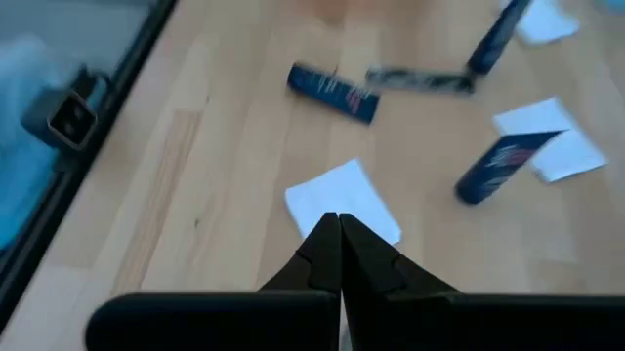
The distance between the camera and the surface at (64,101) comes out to 29 centimeters.
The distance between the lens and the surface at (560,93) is 37 centimeters.
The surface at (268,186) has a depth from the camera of 31 centimeters.
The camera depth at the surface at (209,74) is 38 centimeters.
